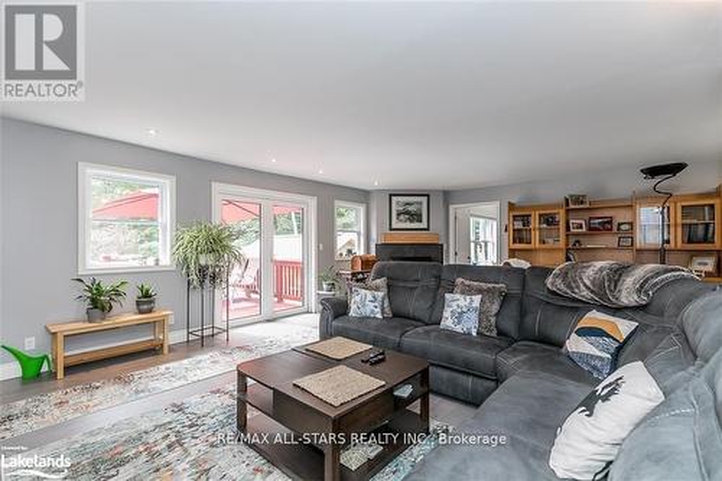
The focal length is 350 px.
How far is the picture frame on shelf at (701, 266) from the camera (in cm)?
443.8
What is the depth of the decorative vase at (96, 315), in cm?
336.3
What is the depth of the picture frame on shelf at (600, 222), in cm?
536.3
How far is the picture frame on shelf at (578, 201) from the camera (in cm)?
546.5
